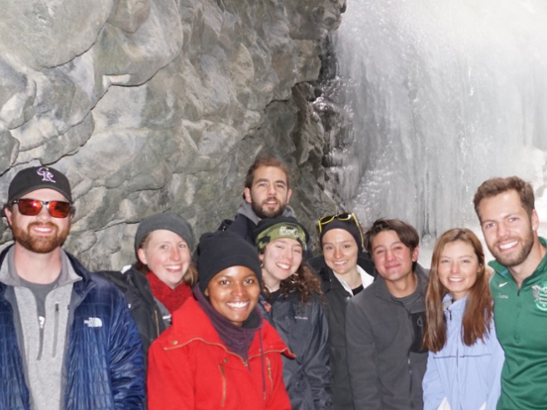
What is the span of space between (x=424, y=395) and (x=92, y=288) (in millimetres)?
1424

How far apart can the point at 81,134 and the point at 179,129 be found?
126cm

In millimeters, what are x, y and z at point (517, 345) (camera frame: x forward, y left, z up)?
(2636, -942, -539)

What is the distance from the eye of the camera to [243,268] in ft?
8.44

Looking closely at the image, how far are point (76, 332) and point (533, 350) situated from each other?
5.54 ft

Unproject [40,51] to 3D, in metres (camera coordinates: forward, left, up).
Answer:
(3.06, 0.93, 0.61)

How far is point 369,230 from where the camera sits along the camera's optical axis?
3.31 meters

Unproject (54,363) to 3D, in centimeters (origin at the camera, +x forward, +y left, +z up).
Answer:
(257, 77, -57)

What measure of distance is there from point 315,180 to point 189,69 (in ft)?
15.1

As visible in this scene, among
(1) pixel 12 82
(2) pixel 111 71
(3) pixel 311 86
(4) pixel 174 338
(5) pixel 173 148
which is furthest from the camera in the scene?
(3) pixel 311 86

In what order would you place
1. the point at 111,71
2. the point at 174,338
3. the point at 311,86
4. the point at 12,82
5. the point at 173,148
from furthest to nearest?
the point at 311,86 > the point at 173,148 > the point at 111,71 > the point at 12,82 > the point at 174,338

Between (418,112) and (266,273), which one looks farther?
(418,112)

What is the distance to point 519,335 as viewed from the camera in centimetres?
262

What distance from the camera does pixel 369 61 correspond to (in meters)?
11.7

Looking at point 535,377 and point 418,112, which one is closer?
point 535,377

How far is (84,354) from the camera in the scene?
2591mm

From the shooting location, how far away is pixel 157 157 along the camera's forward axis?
453cm

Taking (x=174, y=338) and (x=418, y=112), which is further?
(x=418, y=112)

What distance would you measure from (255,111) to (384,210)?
20.3 feet

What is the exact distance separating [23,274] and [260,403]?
97 cm

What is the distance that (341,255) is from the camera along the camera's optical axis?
3.29 metres

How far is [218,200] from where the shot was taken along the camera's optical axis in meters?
5.94

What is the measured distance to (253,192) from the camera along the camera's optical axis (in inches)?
149
